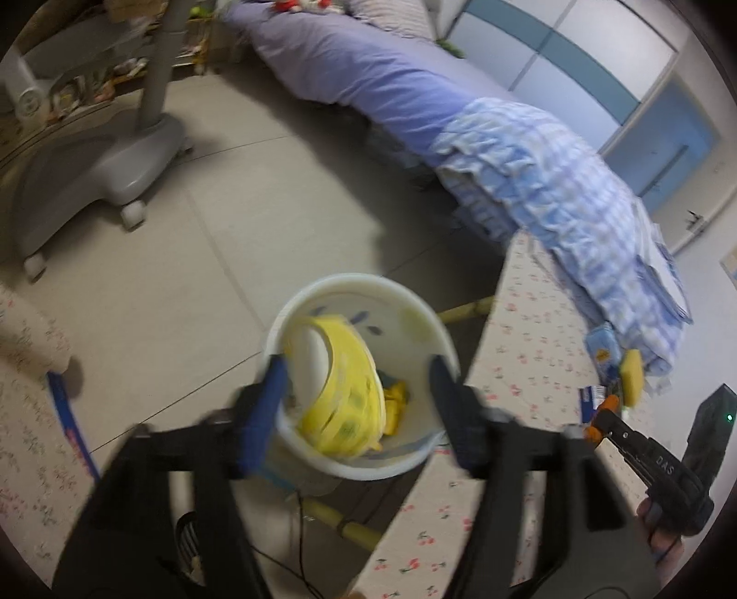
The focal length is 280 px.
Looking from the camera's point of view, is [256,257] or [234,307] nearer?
[234,307]

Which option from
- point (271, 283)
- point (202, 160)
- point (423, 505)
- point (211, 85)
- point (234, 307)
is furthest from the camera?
point (211, 85)

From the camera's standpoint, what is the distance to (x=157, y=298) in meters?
0.462

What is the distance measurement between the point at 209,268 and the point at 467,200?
22.70 inches

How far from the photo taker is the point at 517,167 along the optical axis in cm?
39.8

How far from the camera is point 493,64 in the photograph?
1619 millimetres

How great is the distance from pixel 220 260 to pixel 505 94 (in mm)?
1754

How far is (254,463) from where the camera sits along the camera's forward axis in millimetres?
67

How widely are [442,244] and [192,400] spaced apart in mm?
764

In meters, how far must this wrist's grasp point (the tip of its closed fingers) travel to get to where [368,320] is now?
0.204

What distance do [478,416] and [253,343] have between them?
0.486 meters

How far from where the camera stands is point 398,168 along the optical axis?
2.921 ft

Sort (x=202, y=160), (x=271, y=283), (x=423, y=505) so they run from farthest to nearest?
(x=202, y=160) → (x=271, y=283) → (x=423, y=505)

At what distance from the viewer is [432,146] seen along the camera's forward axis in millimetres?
520

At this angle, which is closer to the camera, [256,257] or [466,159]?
[466,159]

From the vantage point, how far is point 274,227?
2.106ft

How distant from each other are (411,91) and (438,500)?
2.470 feet

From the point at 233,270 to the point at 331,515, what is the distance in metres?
0.491

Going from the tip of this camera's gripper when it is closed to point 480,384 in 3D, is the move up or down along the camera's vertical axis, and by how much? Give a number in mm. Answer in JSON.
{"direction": "down", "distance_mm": 60}

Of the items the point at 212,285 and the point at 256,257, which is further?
the point at 256,257

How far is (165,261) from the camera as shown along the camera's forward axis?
50.2 centimetres

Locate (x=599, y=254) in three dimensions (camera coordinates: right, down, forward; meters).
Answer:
(0.427, -0.063, 0.363)

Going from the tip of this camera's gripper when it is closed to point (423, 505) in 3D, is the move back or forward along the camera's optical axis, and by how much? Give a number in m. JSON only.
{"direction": "forward", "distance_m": 0.049}

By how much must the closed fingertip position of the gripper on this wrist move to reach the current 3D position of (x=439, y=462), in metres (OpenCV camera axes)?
(0.071, 0.113, 0.073)

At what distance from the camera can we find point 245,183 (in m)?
0.677

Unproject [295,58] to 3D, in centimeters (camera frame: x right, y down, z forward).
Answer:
(-20.7, -77.9, 70.2)

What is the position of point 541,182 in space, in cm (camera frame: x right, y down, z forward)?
(32.6, -19.2, 40.1)
